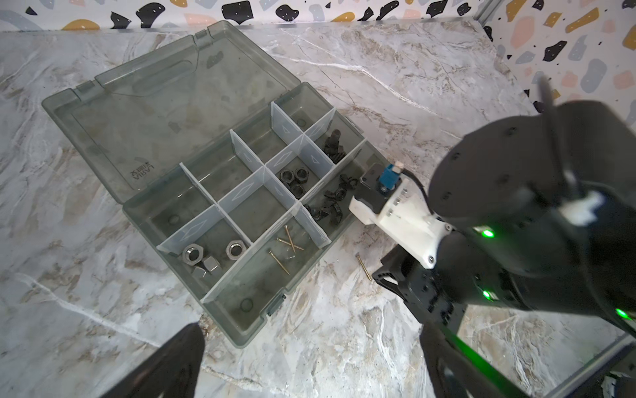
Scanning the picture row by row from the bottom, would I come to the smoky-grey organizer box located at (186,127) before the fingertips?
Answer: no
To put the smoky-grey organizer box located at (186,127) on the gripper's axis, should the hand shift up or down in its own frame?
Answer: up
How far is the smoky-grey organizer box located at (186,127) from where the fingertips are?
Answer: approximately 13.9 in
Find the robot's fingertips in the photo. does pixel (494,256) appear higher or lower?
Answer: higher
